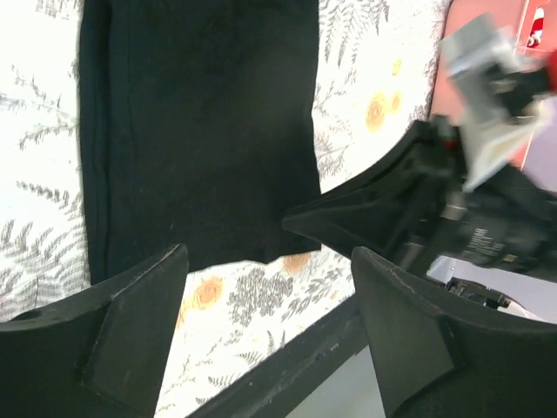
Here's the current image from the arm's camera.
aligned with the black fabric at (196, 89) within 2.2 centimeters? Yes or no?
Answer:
no
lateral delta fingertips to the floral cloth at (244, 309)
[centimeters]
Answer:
2.3 centimeters left
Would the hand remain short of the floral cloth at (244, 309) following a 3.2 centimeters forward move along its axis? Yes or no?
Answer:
yes
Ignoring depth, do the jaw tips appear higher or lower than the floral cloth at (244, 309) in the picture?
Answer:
higher
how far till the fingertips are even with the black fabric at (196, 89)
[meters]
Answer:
0.106 meters
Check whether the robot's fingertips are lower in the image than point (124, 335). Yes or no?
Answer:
no
